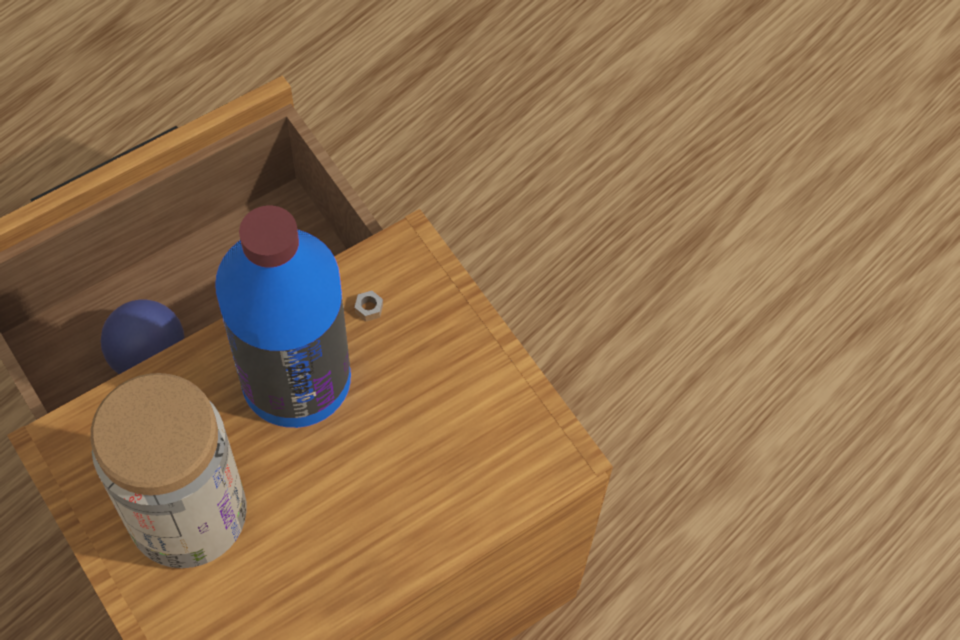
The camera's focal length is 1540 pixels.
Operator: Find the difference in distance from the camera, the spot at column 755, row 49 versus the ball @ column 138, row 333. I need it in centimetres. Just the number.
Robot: 35.5
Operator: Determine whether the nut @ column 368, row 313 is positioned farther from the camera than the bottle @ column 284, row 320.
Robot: Yes
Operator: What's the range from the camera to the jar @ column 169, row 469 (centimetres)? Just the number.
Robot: 78.8
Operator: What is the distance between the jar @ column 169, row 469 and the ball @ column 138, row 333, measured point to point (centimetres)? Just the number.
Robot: 26.4
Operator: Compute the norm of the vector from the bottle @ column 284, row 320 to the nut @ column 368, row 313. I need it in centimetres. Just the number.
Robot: 14.8
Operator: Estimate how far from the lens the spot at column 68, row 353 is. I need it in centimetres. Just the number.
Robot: 108.7
